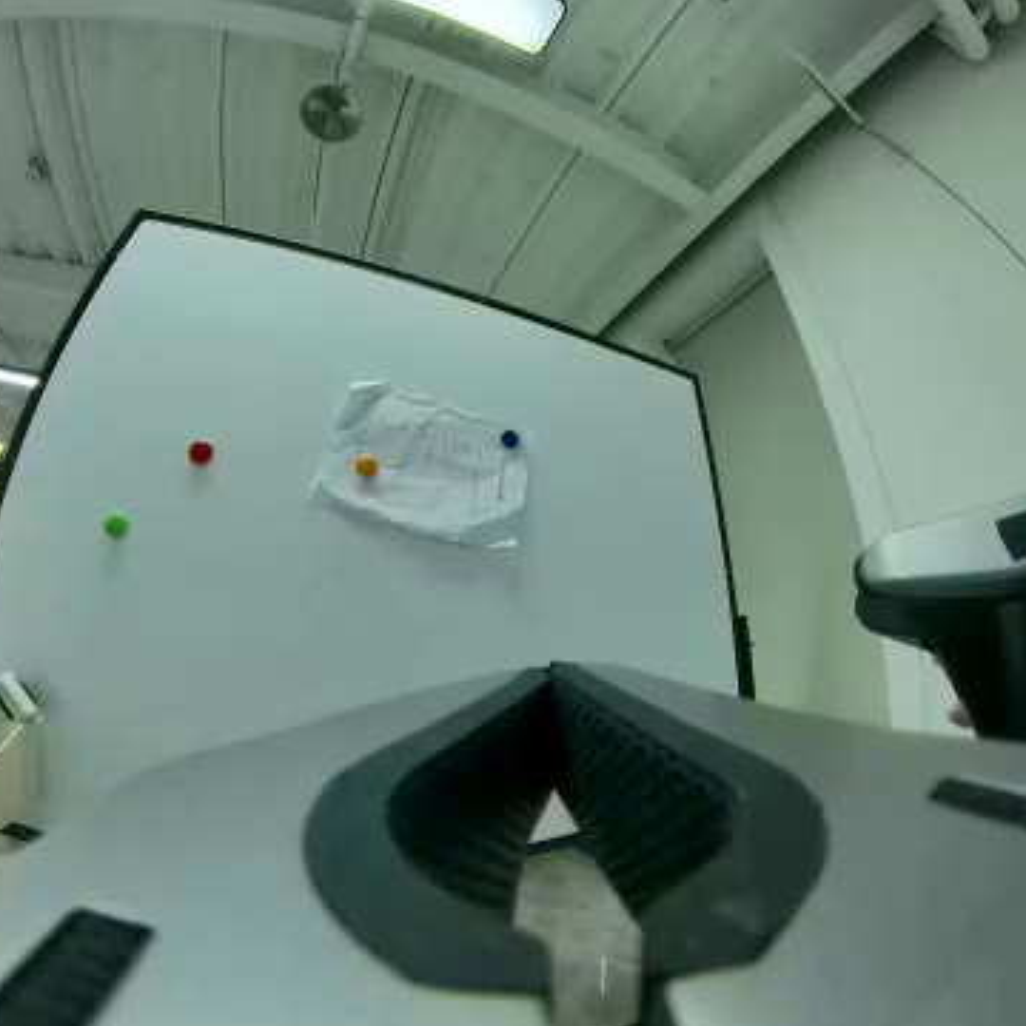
Tip to tip, the paper measures about 30.0 cm.
